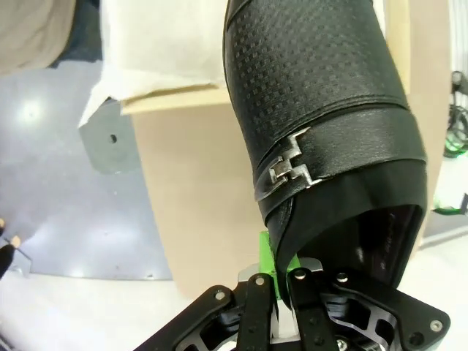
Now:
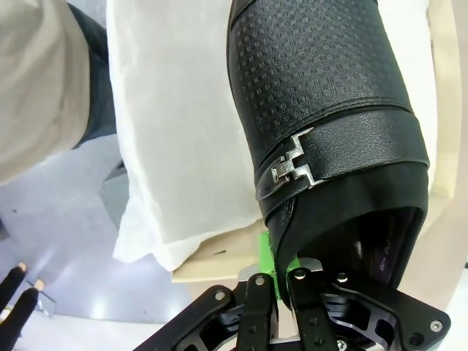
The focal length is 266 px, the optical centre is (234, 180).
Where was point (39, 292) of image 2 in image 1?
[16, 249]
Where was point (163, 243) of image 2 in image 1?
[118, 70]
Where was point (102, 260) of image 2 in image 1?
[77, 212]
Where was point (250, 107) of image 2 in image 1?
on the gripper
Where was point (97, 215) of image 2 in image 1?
[75, 163]
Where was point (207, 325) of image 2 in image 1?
on the gripper
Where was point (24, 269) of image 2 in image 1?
[2, 225]
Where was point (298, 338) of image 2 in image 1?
on the gripper
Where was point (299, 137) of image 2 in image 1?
moved
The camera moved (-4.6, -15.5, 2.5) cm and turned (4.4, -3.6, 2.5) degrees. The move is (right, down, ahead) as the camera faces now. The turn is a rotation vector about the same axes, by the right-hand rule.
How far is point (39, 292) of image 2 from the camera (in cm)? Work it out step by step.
Match in image 1: (16, 249)
Lens distortion: too large to triangulate
Depth by eye ≈ 170.1 cm
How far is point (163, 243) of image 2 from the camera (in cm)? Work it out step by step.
Match in image 1: (118, 70)
Lens distortion: too large to triangulate
Depth by eye ≈ 24.6 cm
